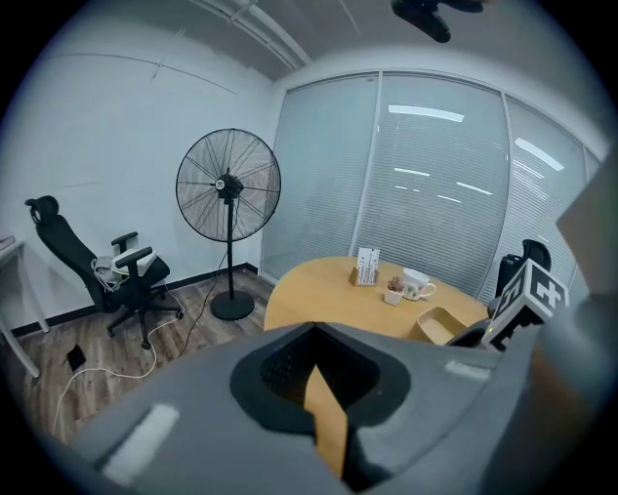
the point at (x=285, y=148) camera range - 131.1 cm
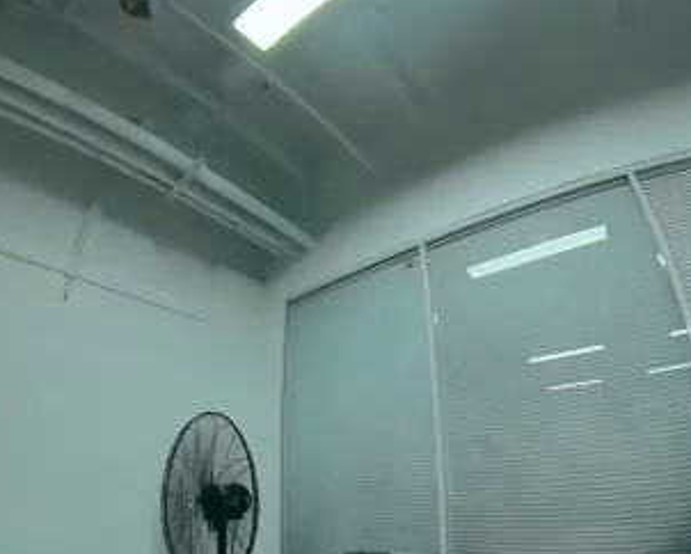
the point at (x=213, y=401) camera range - 187.2 cm
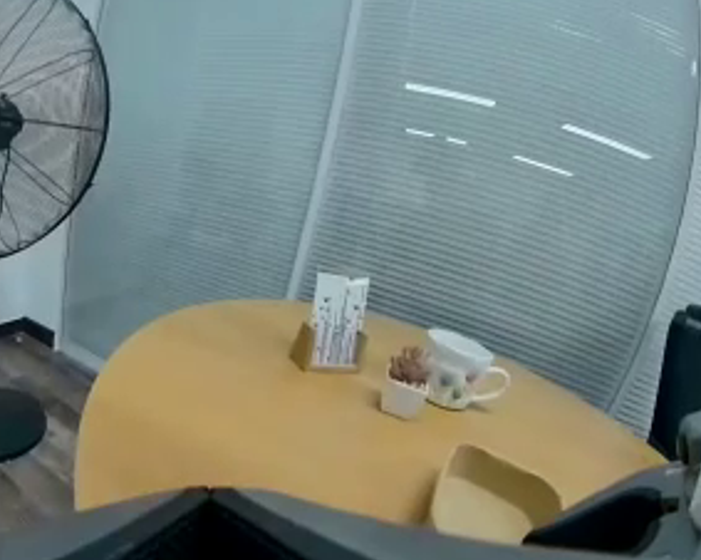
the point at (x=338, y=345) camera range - 54.1 cm
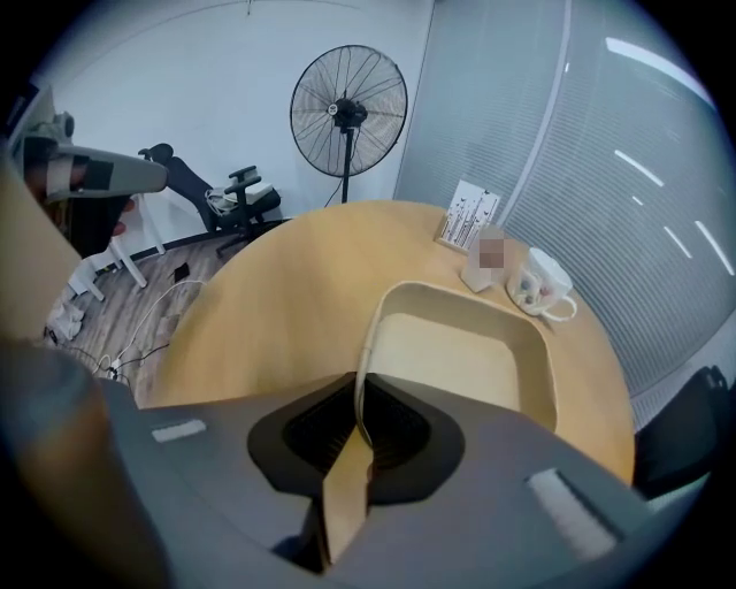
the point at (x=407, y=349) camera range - 14.2 cm
